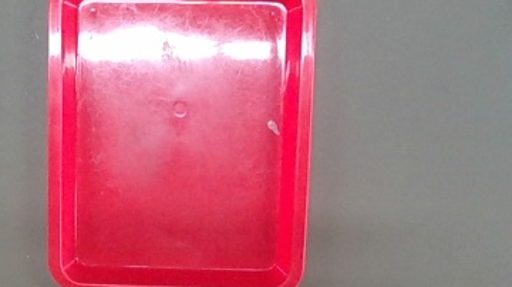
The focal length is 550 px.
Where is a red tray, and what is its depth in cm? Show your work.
Position in the image: (178, 149)
Endpoints: (49, 131), (311, 136)
Span in the image = sqrt((311 - 49)^2 + (136 - 131)^2) = 262 px
Real span ≈ 26.3 cm
Depth = focal length * real span / span in the image = 550 * 26.3 / 262 = 55.2 cm
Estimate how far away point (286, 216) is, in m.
0.57
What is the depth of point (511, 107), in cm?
57.2
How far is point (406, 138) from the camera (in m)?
0.58
